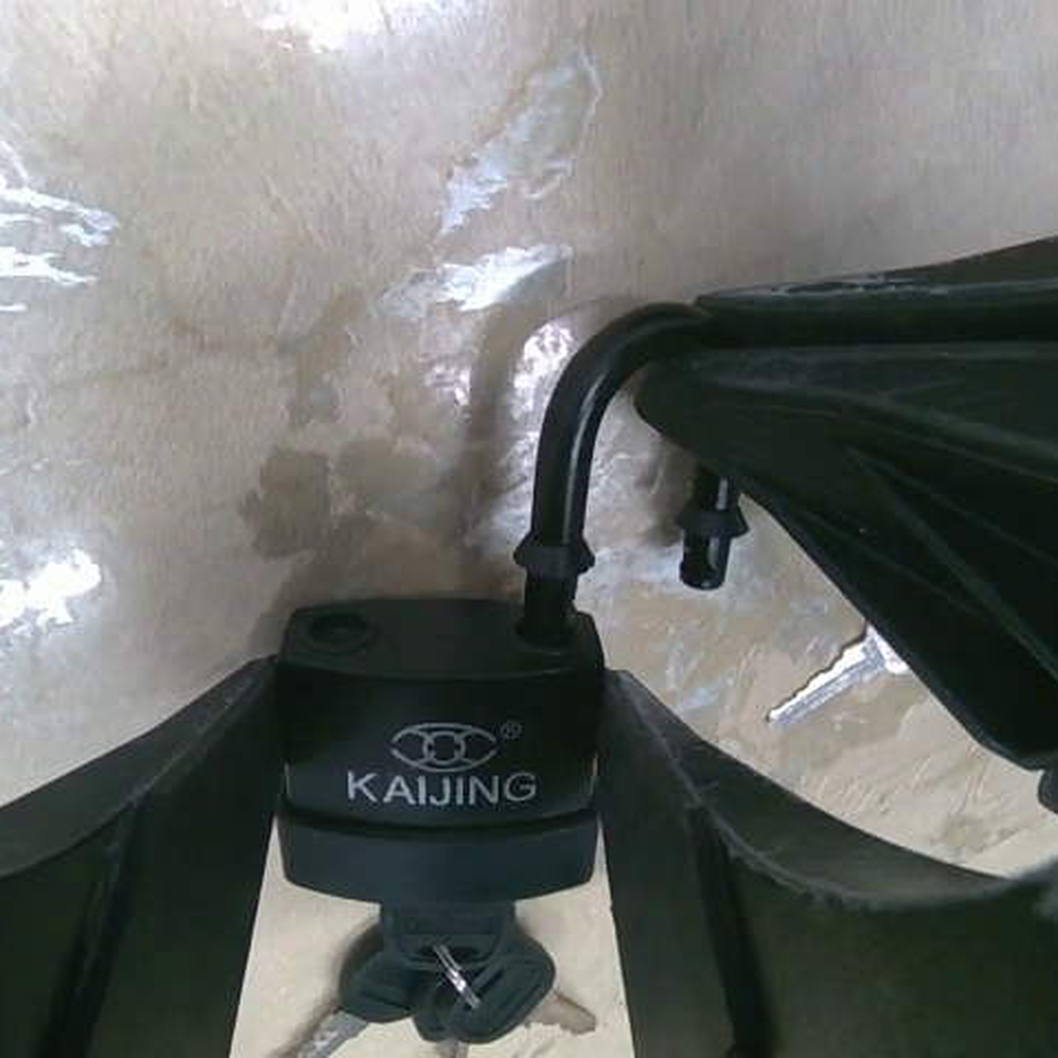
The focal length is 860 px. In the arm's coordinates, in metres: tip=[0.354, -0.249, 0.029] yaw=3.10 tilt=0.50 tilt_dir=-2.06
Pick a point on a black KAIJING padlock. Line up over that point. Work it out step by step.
Black KAIJING padlock: pixel (435, 732)
Going straight down, the gripper lands at: (438, 677)
Error right in the image ≈ -0.003 m
Error up in the image ≈ -0.001 m
Image right, in the arm's axes = (cos(yaw), sin(yaw)) = (cos(3.10), sin(3.10)) = (-0.999, 0.042)
Image up, in the arm's axes = (-sin(yaw), cos(yaw)) = (-0.042, -0.999)
Move = error right × image right + error up × image up = -0.003 × (-0.999, 0.042) + (-0.001) × (-0.042, -0.999) = (0.003, 0.001) m
Target = tip + move = (0.354, -0.249) + (0.003, 0.001) = (0.357, -0.248) m
Distance to move = √(0.003² + 0.001²) = 0.003 m
Lined up already (within 0.02 m)? 0.003 < 0.02, so yes
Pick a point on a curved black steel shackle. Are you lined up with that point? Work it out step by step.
Curved black steel shackle: pixel (644, 336)
Going straight down, the gripper lands at: (438, 677)
Error right in the image ≈ 0.031 m
Error up in the image ≈ 0.058 m
Image right, in the arm's axes = (cos(yaw), sin(yaw)) = (cos(3.10), sin(3.10)) = (-0.999, 0.042)
Image up, in the arm's axes = (-sin(yaw), cos(yaw)) = (-0.042, -0.999)
Move = error right × image right + error up × image up = 0.031 × (-0.999, 0.042) + 0.058 × (-0.042, -0.999) = (-0.033, -0.057) m
Target = tip + move = (0.354, -0.249) + (-0.033, -0.057) = (0.321, -0.306) m
Distance to move = √((-0.033)² + (-0.057)²) = 0.066 m
Lined up (within 0.02 m)? 0.066 ≥ 0.02, so no
